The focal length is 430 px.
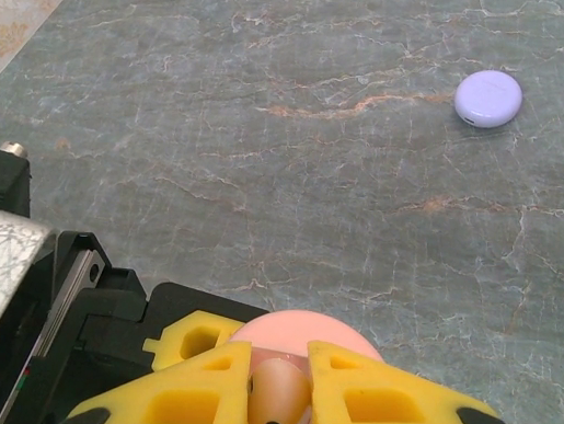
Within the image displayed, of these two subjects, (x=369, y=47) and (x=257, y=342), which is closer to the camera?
(x=257, y=342)

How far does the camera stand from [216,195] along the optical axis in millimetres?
381

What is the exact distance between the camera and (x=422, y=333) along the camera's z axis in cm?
29.7

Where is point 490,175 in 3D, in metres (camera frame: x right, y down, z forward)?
(0.160, -0.028, 0.327)

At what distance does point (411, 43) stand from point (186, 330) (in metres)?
0.363

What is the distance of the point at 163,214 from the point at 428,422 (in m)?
0.352

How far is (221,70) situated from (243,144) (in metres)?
0.098

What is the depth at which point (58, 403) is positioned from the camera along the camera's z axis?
11.0cm

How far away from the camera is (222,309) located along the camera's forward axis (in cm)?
12.9

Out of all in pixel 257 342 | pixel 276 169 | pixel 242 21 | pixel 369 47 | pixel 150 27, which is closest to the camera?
pixel 257 342

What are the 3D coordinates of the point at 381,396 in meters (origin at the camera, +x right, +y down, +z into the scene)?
(0.016, 0.030, 0.071)

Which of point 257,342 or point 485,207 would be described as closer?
point 257,342

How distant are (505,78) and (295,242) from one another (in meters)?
0.211

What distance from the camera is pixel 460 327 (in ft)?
0.958

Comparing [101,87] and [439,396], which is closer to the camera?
[439,396]

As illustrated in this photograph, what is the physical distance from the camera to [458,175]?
0.334 meters

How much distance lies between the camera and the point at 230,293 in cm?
34.3

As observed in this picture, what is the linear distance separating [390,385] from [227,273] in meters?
0.287

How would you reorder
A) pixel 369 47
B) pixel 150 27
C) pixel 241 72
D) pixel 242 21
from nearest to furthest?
pixel 369 47
pixel 241 72
pixel 242 21
pixel 150 27

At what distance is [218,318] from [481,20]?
38.7 cm

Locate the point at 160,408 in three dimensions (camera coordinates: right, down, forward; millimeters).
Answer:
(-20, 32, 70)

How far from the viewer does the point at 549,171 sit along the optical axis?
31.7cm

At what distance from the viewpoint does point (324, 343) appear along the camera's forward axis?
88mm
